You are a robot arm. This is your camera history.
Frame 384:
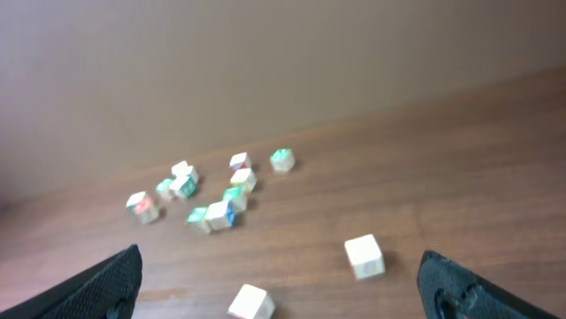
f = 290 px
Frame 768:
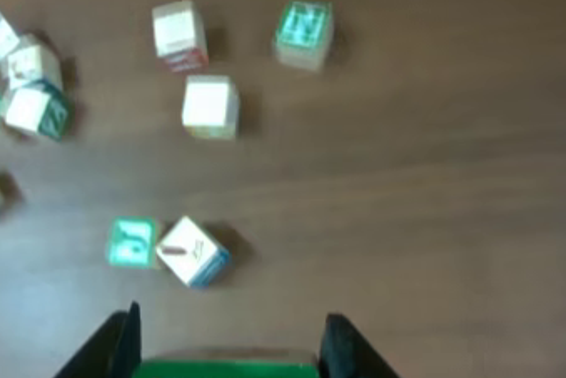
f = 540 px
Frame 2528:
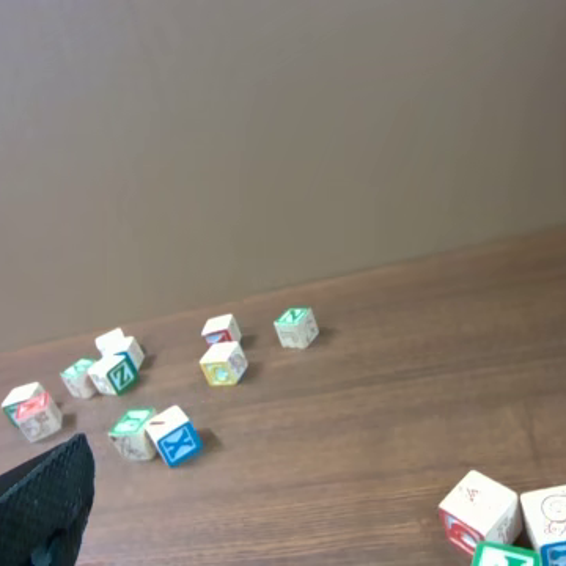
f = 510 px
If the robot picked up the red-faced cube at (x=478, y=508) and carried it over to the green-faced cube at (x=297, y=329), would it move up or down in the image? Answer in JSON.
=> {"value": "up"}
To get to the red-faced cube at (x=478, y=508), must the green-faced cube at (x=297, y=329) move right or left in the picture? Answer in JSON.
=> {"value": "right"}
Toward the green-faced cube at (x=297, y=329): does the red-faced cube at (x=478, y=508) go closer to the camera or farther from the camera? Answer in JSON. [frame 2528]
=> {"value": "farther"}
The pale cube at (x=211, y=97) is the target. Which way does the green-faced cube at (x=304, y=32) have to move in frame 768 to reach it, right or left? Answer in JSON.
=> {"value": "left"}
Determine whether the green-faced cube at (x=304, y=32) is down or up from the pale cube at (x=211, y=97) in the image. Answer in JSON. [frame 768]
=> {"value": "up"}
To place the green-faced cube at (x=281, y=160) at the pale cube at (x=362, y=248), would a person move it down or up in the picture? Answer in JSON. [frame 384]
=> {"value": "down"}
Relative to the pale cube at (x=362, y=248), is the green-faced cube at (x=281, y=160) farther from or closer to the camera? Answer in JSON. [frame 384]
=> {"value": "farther"}
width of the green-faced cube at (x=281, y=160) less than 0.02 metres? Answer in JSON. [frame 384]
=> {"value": false}
